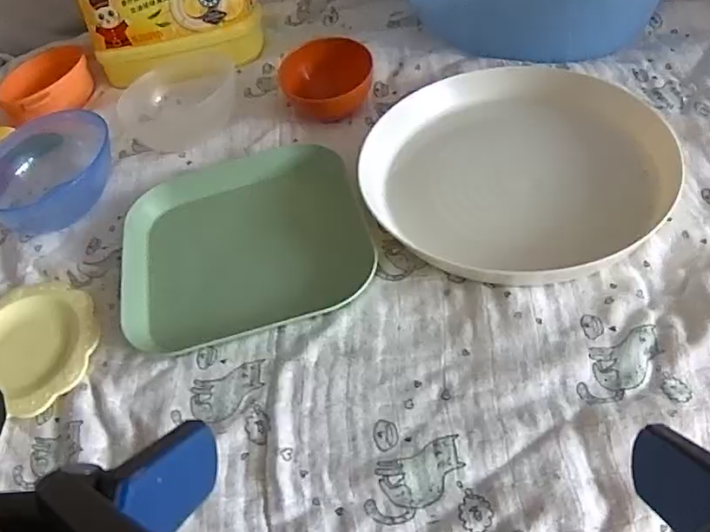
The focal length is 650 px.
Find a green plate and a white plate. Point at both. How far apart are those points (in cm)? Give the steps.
Green plate: pixel (255, 242), depth ≈ 36.3 cm
White plate: pixel (507, 175), depth ≈ 38.0 cm
Gap in the image plane ≈ 15.1 cm
Depth gap = 38.0 − 36.3 = 1.7 cm
Total distance = √(gap in the image plane² + depth gap²) = √(15.1² + 1.7²) = 15.2 cm
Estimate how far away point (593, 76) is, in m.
0.409
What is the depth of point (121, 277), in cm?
35.3
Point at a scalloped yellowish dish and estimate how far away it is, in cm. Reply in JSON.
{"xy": [33, 344], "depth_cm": 32.2}
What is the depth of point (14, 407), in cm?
28.7
